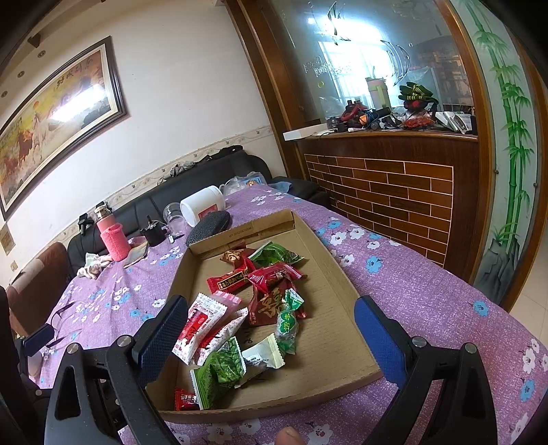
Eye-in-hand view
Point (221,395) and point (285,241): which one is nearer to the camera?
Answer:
It looks like point (221,395) is nearer.
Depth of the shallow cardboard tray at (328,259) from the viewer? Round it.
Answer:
Approximately 24 cm.
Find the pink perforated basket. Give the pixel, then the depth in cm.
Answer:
I'd need a view that shows the pink perforated basket, and this one doesn't.
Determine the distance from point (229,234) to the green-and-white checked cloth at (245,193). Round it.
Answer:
There isn't a green-and-white checked cloth in this view.
